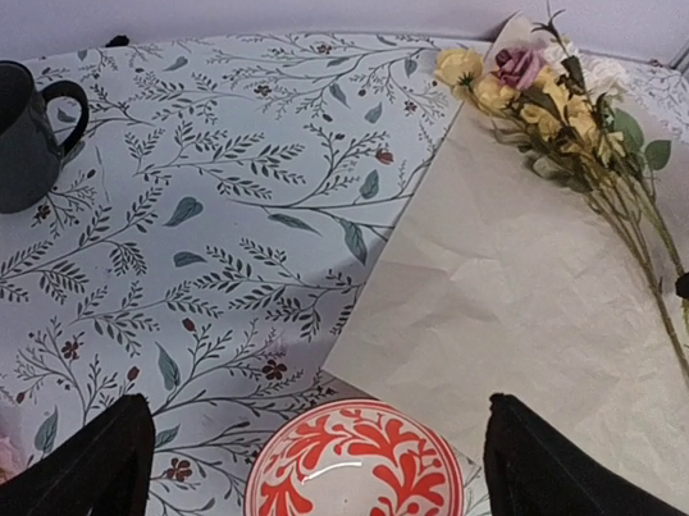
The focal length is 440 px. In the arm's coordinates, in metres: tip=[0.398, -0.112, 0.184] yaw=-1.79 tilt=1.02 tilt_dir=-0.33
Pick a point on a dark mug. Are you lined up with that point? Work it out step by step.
Dark mug: pixel (5, 154)
Spot straight below the gripper: (278, 437)
Gap right in the picture ≈ -0.191 m
Gap up in the picture ≈ 0.150 m
Picture right, in the arm's axes = (cos(yaw), sin(yaw)) = (cos(-1.79), sin(-1.79)) = (-0.217, -0.976)
Picture up, in the arm's axes = (-sin(yaw), cos(yaw)) = (0.976, -0.217)
Move = gap right × picture right + gap up × picture up = -0.191 × (-0.217, -0.976) + 0.150 × (0.976, -0.217) = (0.188, 0.154) m
New position = tip + move = (0.398, -0.112) + (0.188, 0.154) = (0.586, 0.042) m
Length of the move = √(0.188² + 0.154²) = 0.243 m
Lined up (within 0.02 m)? 0.243 ≥ 0.02, so no
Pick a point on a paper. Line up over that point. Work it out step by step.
Paper: pixel (503, 288)
Spot straight below the gripper: (278, 437)
Gap right in the picture ≈ 0.178 m
Gap up in the picture ≈ 0.108 m
Picture right, in the arm's axes = (cos(yaw), sin(yaw)) = (cos(-1.79), sin(-1.79)) = (-0.217, -0.976)
Picture up, in the arm's axes = (-sin(yaw), cos(yaw)) = (0.976, -0.217)
Move = gap right × picture right + gap up × picture up = 0.178 × (-0.217, -0.976) + 0.108 × (0.976, -0.217) = (0.067, -0.197) m
New position = tip + move = (0.398, -0.112) + (0.067, -0.197) = (0.465, -0.309) m
Length of the move = √(0.067² + (-0.197)²) = 0.208 m
Lined up before the move (within 0.02 m)? 0.208 ≥ 0.02, so no
